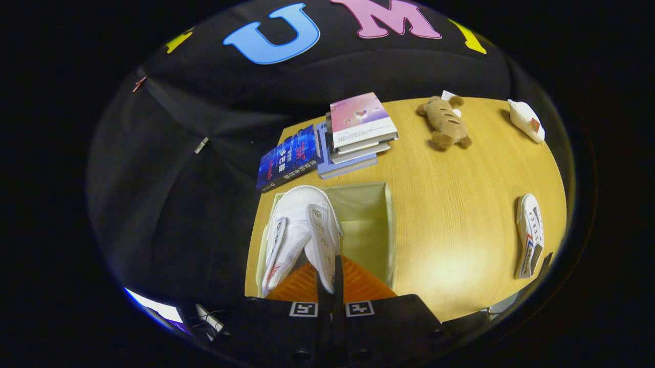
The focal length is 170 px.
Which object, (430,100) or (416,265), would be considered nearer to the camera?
(416,265)

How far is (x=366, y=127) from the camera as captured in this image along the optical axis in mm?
384

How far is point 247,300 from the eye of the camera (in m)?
0.063

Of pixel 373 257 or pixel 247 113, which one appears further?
pixel 247 113

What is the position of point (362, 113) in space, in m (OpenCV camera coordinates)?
(0.084, -0.248, 0.420)

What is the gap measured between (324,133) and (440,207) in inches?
16.01

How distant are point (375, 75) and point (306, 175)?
1.657ft

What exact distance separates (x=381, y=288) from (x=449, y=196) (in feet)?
1.092

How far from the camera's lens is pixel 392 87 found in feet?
1.662

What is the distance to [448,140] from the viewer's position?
0.328 m

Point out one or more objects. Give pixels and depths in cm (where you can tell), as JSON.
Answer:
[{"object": "wooden table", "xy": [450, 204], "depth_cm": 30.8}, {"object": "dark blue book", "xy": [289, 158], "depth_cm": 52.0}, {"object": "white canvas shoe", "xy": [299, 230]}, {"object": "open pale-green storage box", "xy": [389, 225]}, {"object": "brown plush toy", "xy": [444, 122], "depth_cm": 33.8}]

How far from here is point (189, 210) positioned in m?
0.597

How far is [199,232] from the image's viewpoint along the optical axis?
0.623m

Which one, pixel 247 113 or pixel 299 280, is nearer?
pixel 299 280

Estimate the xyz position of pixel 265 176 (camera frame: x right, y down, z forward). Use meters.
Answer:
(-0.237, -0.060, 0.568)

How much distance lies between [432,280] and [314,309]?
318 millimetres

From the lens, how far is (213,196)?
0.735m

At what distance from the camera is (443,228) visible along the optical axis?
293 millimetres
